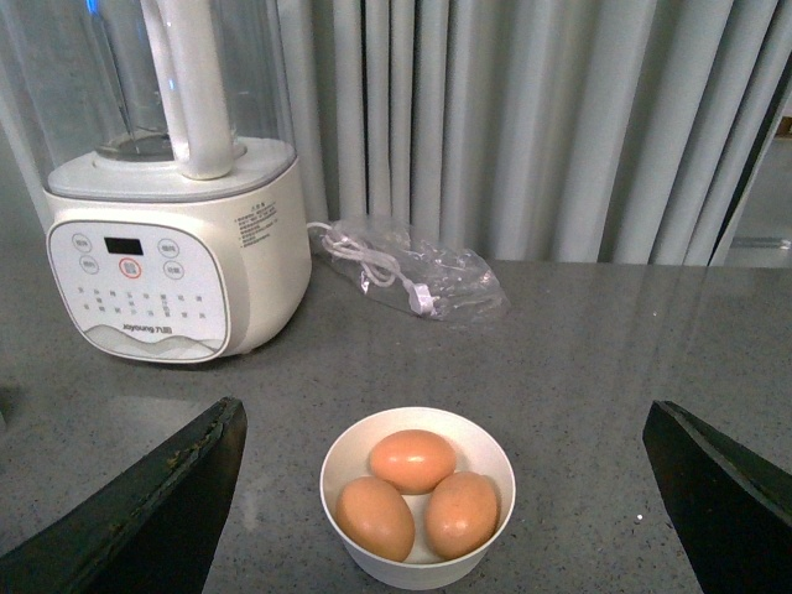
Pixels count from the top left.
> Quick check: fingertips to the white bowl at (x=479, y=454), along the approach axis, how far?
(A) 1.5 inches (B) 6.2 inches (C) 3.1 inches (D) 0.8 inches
B
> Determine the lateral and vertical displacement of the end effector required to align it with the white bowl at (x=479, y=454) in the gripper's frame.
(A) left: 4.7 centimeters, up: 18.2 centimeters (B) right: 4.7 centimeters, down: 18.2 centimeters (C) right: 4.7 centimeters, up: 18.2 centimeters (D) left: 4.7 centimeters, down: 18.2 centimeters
B
